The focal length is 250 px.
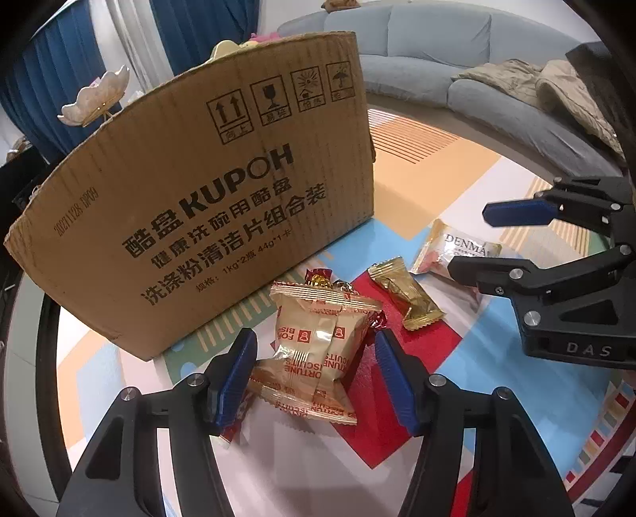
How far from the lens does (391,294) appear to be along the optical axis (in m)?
0.157

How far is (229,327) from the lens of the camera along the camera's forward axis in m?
0.171

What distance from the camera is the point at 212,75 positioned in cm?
7.2

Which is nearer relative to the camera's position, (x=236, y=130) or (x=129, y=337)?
(x=236, y=130)

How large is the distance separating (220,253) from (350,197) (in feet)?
0.320

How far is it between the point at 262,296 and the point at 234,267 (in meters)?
0.039

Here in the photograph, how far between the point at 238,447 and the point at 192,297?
10.2 centimetres

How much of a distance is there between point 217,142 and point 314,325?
9.9 cm

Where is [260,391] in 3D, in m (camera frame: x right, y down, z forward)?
(-0.028, 0.061, 0.111)

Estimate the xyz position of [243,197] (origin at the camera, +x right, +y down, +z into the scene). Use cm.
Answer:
(-3.8, -3.9, 12.4)

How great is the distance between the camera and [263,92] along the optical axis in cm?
9.0

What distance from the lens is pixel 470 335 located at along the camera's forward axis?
133mm

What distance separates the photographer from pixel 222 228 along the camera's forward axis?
0.420 feet

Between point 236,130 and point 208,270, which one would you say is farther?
point 208,270

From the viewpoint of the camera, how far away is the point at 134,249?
102mm

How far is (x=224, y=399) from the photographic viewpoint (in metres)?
0.069

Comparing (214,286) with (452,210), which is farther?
(452,210)
